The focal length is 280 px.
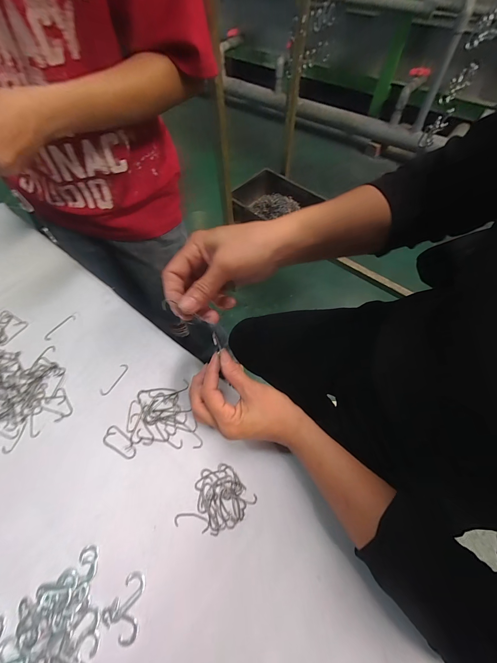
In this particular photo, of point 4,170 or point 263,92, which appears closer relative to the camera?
point 4,170

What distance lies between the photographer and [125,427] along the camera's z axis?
331 mm

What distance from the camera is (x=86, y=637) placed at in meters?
0.241

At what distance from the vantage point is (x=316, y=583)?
254 millimetres

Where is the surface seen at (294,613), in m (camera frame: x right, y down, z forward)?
(0.042, 0.254, 0.248)

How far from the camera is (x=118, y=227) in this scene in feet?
1.809

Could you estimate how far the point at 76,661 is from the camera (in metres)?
0.233

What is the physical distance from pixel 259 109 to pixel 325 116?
1.973 feet

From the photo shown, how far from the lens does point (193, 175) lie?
1609 mm

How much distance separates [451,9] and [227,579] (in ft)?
8.882

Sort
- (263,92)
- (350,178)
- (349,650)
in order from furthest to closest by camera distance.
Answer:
(263,92)
(350,178)
(349,650)

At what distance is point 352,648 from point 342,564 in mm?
57

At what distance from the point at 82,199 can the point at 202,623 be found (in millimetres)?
610

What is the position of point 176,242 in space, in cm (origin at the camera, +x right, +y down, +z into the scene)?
(-16.0, -19.7, 61.3)

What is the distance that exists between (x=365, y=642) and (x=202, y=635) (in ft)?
0.459

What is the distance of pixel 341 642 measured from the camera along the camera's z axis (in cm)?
23.7

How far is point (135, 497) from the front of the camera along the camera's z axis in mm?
295

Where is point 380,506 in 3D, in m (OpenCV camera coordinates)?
(0.113, 0.149, 0.236)

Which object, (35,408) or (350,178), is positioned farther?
(350,178)

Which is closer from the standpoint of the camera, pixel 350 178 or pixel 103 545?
pixel 103 545

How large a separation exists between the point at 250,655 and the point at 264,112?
297.6 cm

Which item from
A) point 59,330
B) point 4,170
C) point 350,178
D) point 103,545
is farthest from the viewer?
point 350,178

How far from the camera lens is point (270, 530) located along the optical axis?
0.276 m
